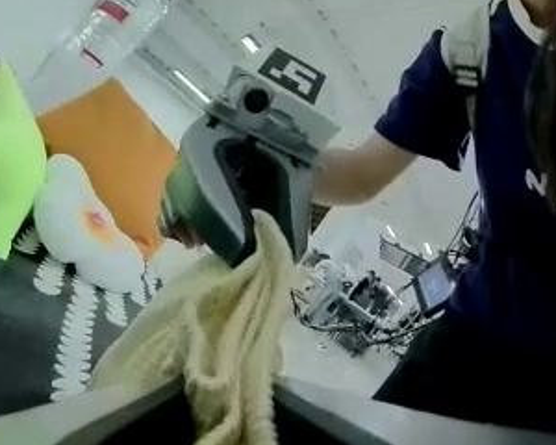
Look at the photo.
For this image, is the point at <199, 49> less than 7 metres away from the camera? Yes
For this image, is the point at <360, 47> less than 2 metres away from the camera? No
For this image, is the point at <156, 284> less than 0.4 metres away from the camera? No
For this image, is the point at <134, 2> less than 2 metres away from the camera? Yes
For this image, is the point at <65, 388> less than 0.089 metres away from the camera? No
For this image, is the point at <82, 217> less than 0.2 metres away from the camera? No
